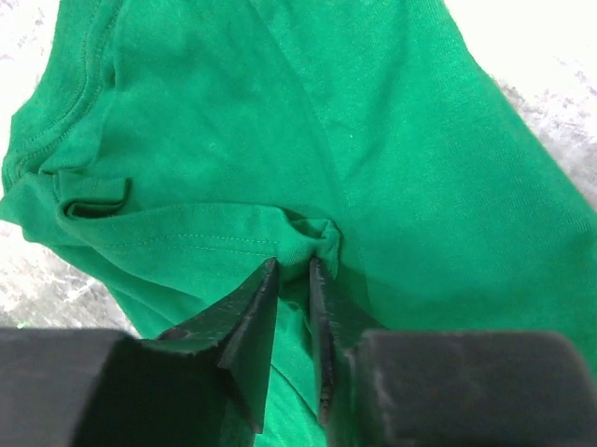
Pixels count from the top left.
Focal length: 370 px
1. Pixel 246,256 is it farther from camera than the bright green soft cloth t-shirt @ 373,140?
yes
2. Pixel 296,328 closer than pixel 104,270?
yes
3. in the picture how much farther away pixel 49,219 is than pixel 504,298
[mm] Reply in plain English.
The additional distance from the camera to pixel 49,219, beyond pixel 504,298, is 72 mm.
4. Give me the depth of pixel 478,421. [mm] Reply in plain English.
Pixel 478,421 is at a depth of 29 mm.
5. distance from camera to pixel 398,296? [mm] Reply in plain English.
The range from the camera to pixel 398,296 is 135 mm.
